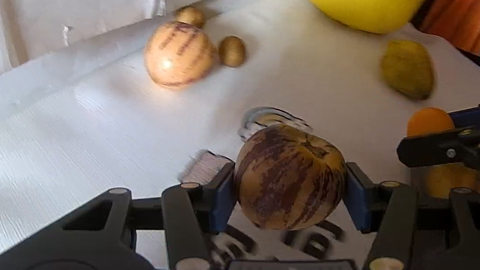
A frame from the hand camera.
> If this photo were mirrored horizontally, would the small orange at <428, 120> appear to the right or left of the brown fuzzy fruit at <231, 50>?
Left.
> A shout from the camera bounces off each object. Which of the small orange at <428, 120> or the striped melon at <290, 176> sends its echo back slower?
The small orange.
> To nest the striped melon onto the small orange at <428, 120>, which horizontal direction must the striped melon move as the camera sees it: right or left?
Right.
